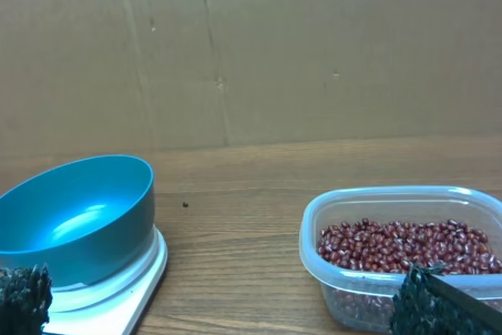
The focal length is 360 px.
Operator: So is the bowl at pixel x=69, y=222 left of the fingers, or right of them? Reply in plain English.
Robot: Measured against the claw, the bowl at pixel x=69, y=222 lies left.
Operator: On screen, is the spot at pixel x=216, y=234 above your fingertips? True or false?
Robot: True.
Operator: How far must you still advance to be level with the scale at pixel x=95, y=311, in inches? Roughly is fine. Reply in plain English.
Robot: The approach-axis offset between the TCP and the scale at pixel x=95, y=311 is 6 inches.
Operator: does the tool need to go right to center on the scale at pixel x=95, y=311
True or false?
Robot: false
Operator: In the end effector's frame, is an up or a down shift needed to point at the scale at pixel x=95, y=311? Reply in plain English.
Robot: In the end effector's frame, pointing straight at the scale at pixel x=95, y=311 requires the gripper to move down.
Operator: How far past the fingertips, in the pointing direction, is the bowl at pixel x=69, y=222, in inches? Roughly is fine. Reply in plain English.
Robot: Ignoring sideways offset, the bowl at pixel x=69, y=222 is ahead of the fingertips along the gripper's axis by 10 inches.
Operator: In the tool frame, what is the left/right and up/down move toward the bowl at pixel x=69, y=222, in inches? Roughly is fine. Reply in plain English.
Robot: In the tool frame, pointing the fingers straight at the bowl at pixel x=69, y=222 calls for a shift of 7 inches to the left and 7 inches down.
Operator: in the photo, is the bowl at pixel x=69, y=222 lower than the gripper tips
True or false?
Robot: False.
